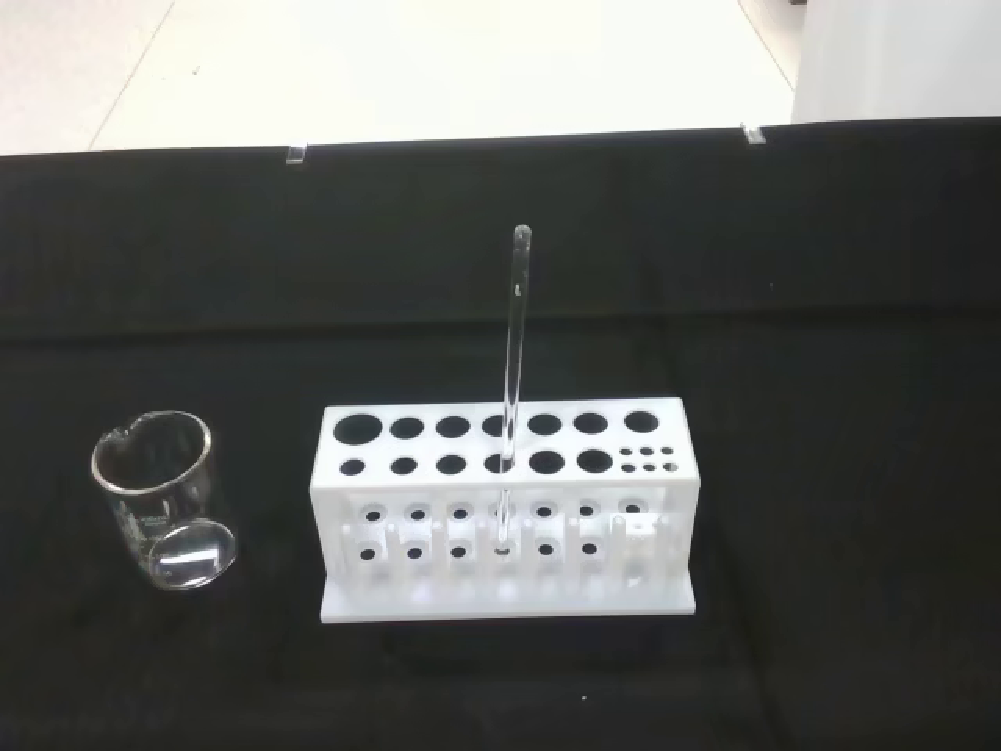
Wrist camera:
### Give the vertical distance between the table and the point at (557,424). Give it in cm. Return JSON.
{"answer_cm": 8.7}

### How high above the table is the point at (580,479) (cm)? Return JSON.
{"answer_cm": 9.1}

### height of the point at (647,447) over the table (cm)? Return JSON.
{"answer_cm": 8.9}

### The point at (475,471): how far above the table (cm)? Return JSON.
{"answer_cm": 8.8}

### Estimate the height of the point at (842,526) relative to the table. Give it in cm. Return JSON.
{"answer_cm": 0.0}

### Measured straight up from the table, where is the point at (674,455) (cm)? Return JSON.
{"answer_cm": 9.0}

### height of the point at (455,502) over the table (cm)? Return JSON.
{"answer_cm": 7.2}

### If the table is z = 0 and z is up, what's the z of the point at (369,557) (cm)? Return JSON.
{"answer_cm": 2.7}

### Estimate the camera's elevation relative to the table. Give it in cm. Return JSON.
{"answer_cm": 49.9}

